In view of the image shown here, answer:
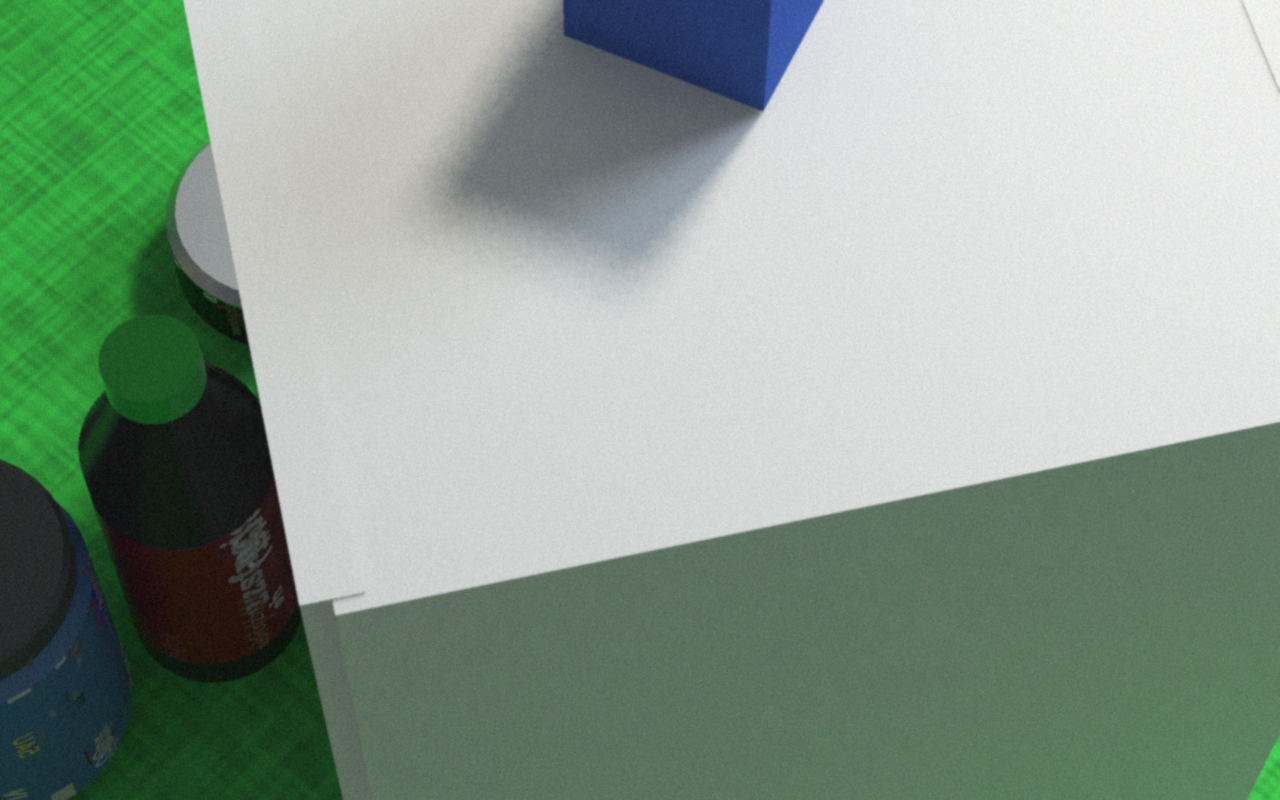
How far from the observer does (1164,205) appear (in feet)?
2.062

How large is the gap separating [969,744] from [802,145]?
17.1cm

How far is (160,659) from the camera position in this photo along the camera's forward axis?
0.976 metres

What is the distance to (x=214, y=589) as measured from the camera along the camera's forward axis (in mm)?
920

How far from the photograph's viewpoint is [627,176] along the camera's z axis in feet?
2.073

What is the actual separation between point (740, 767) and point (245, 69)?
8.04 inches

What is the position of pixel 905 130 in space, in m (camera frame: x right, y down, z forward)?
(0.058, -0.059, 0.638)

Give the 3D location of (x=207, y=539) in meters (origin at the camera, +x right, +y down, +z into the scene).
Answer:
(-0.133, 0.043, 0.892)

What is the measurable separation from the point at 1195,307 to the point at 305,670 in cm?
44.7

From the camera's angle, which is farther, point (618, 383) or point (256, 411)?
point (256, 411)

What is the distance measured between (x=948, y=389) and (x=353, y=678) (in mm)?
138

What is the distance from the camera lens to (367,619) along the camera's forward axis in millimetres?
584

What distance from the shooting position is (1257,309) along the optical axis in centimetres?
61.6

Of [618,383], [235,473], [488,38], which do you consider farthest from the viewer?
[235,473]

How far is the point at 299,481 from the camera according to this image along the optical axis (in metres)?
0.593

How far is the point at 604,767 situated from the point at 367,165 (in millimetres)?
154

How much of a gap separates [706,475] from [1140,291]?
0.339ft

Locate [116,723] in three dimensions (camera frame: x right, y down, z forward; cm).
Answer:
(-17.2, 10.6, 95.2)

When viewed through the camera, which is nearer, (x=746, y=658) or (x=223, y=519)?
(x=746, y=658)

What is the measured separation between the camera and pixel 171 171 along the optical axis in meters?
1.083

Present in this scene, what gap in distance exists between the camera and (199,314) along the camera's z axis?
1044 millimetres

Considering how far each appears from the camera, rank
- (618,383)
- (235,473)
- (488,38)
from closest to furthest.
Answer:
1. (618,383)
2. (488,38)
3. (235,473)
